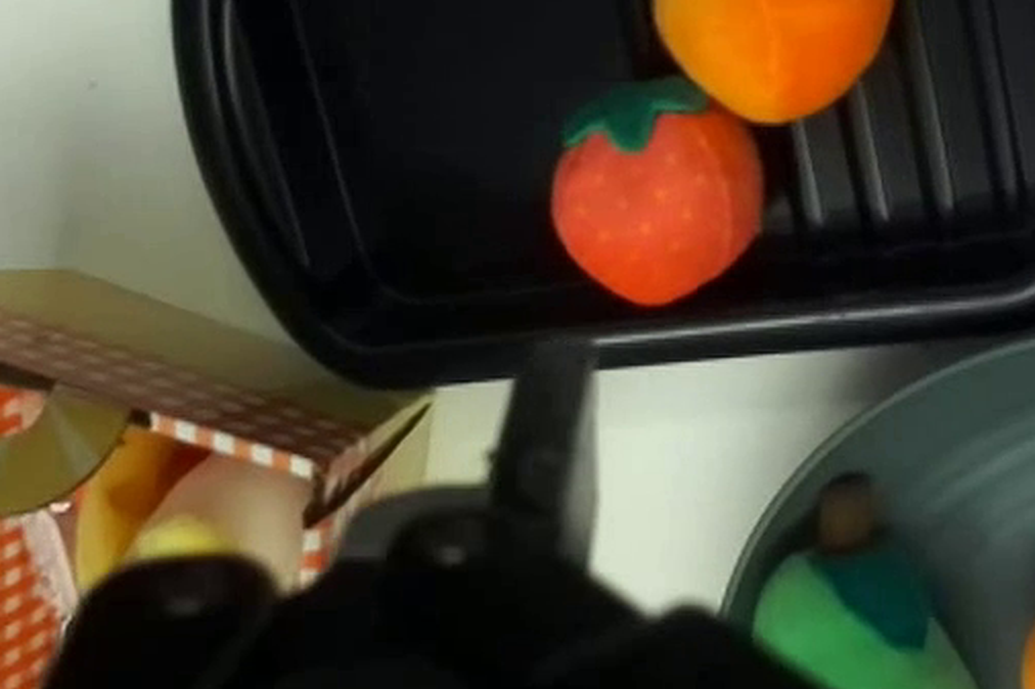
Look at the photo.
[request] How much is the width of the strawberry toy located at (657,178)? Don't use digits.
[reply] Five centimetres.
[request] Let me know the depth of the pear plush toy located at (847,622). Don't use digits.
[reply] Thirty-six centimetres.
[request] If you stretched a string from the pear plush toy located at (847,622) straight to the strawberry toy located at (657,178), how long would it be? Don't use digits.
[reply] Twelve centimetres.
